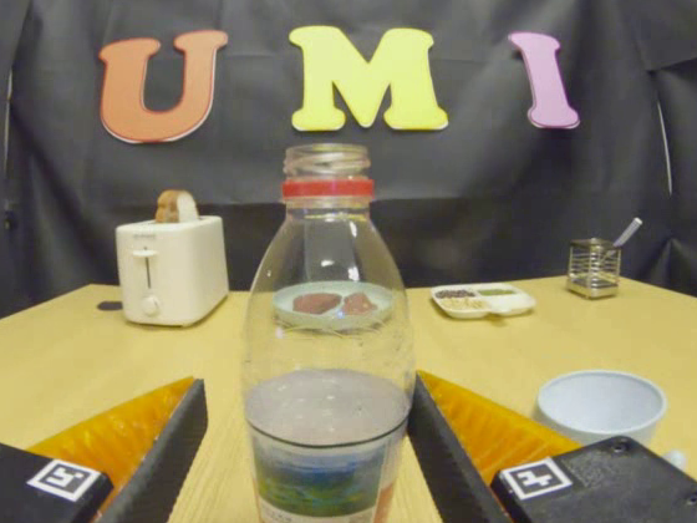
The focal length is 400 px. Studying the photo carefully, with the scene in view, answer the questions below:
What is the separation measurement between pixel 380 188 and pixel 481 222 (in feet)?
0.80

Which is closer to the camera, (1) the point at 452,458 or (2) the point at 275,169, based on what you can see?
(1) the point at 452,458

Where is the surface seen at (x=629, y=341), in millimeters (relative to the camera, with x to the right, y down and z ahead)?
(364, 131, 411)

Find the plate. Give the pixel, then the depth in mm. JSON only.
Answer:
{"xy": [334, 305], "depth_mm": 117}

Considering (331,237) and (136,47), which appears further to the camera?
(136,47)

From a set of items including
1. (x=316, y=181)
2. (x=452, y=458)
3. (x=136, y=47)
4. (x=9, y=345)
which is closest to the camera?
(x=452, y=458)

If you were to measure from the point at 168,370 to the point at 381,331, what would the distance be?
35.3 centimetres

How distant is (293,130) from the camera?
2.604ft

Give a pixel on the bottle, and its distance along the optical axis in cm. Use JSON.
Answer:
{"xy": [327, 360], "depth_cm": 11.7}

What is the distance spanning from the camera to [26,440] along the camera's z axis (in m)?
0.20

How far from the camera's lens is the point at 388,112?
0.81 m

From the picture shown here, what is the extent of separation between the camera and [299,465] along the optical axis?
0.12 metres

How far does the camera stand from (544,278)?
2.820ft

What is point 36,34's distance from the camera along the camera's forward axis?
623 mm

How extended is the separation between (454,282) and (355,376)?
2.587 feet

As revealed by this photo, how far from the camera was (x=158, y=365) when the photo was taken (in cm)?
40.0

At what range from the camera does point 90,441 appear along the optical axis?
88 millimetres

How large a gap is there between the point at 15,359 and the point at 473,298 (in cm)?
68.0

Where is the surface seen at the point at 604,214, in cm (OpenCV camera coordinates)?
(66.7, -11.2, 87.5)
